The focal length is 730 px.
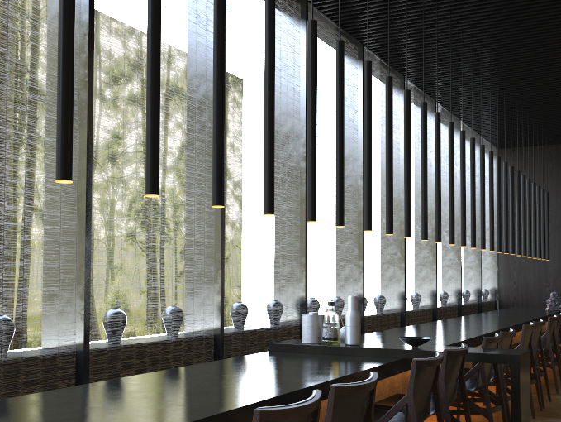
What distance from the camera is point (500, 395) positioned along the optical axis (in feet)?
17.6

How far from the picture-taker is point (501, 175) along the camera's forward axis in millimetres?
15113

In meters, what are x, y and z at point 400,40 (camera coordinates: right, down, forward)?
(1.38, -1.95, 8.48)

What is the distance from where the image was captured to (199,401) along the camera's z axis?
3.11 metres

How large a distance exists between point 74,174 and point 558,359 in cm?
604

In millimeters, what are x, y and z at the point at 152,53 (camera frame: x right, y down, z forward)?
(-546, -670, 3175)

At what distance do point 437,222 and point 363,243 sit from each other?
153cm

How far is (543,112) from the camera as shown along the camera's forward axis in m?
11.9

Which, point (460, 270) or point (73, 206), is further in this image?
point (460, 270)

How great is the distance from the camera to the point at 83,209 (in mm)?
4443

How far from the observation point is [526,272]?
14.7 m

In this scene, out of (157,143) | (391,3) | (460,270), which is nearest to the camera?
(157,143)

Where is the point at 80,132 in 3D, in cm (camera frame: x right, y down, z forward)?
(-121, -47, 450)

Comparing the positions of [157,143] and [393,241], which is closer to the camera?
[157,143]

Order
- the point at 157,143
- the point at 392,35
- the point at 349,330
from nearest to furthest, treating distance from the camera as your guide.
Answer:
the point at 157,143
the point at 349,330
the point at 392,35

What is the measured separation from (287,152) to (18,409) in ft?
15.2

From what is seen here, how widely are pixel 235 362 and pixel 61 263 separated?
123cm

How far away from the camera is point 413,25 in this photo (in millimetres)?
7883

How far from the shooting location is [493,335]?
7.31 m

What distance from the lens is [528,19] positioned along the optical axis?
7.71m

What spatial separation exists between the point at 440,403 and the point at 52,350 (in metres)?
2.23

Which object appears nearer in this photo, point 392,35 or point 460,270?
point 392,35

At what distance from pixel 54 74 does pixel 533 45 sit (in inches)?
241
